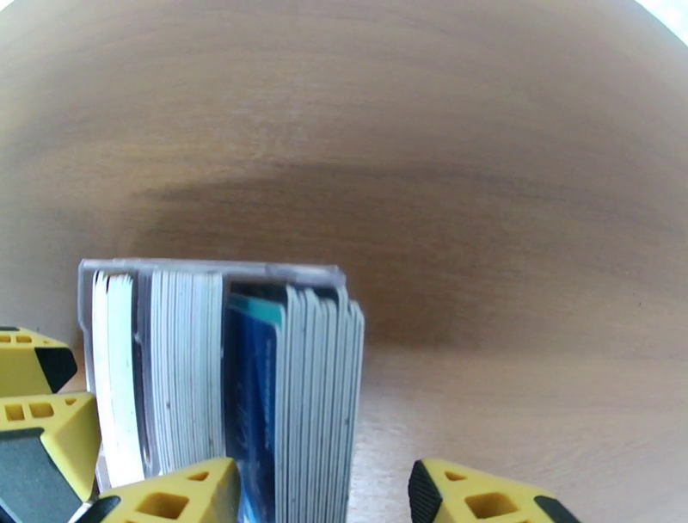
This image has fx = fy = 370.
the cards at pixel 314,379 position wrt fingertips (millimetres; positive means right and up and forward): [-8, +31, +1]
